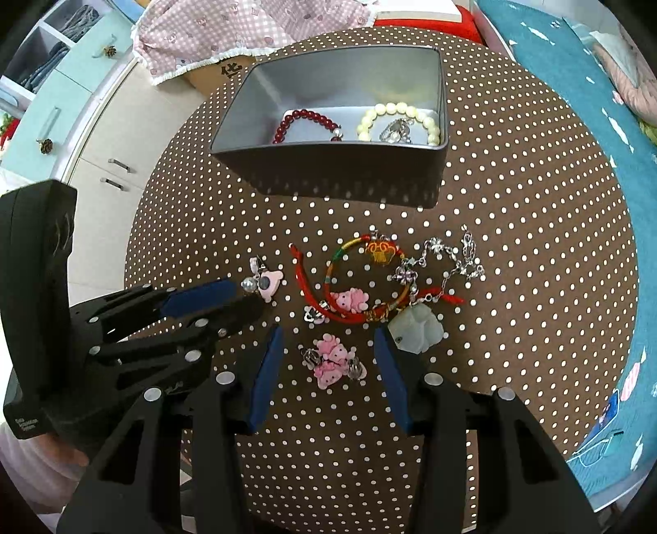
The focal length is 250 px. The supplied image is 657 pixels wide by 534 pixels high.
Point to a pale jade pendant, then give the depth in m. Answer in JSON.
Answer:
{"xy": [417, 328], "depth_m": 0.132}

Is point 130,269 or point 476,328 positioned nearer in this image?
point 476,328

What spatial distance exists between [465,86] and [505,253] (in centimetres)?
14.9

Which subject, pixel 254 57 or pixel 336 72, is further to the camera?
pixel 254 57

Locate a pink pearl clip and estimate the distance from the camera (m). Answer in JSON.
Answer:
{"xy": [263, 281], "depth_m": 0.169}

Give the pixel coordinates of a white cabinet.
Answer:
(95, 136)

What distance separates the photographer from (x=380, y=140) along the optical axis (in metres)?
0.163

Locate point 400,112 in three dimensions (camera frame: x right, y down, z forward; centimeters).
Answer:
(5.6, -11.8, 16.1)

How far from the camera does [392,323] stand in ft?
0.452

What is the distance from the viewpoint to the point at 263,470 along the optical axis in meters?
0.150

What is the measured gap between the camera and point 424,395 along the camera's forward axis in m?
0.069

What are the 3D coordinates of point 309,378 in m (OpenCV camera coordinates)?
(-0.011, 0.071, 0.153)

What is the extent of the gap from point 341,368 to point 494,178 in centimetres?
16.0

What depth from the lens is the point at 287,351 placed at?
160 mm

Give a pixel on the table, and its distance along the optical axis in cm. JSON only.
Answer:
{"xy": [534, 205], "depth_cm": 12.5}

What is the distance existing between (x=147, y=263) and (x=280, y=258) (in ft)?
0.544

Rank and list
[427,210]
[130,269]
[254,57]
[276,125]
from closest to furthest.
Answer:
1. [427,210]
2. [276,125]
3. [130,269]
4. [254,57]

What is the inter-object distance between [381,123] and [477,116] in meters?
0.079

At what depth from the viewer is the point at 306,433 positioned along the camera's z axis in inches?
5.76

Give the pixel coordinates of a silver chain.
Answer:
(437, 246)

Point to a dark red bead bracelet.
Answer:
(306, 123)

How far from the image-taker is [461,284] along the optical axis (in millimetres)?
135

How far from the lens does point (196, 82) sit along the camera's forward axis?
67.0 cm
